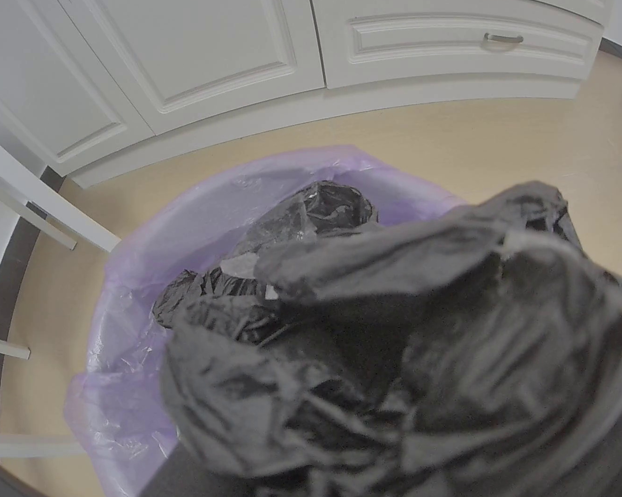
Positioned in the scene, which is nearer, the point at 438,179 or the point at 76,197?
the point at 438,179

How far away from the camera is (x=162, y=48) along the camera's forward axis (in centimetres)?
29.0

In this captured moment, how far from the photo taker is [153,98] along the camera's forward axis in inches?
14.70

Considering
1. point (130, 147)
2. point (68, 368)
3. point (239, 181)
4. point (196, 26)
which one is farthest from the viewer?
point (130, 147)

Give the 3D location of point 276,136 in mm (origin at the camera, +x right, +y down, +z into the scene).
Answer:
(-72, -254, 514)

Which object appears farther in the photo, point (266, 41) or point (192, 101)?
point (192, 101)

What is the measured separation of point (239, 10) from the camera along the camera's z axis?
0.887ft

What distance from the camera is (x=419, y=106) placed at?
50.0 centimetres

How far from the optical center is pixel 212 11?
0.260 metres

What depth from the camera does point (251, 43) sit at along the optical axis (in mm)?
328

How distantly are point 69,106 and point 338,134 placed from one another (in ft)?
2.032

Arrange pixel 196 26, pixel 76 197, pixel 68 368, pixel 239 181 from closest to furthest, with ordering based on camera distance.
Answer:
pixel 239 181 → pixel 196 26 → pixel 68 368 → pixel 76 197

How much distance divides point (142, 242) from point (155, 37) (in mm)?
404

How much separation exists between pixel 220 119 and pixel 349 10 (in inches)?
13.51

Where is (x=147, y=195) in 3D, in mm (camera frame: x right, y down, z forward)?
(-394, -127, 498)

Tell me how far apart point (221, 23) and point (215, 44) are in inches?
1.59

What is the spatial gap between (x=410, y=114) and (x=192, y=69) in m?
0.468

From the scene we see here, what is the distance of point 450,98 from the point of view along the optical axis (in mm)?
488

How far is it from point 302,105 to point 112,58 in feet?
1.319

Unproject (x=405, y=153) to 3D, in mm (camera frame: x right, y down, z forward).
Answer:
(188, -178, 446)

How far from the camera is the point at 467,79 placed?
43.8 centimetres

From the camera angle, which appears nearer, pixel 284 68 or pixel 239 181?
pixel 239 181

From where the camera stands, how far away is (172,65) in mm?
326
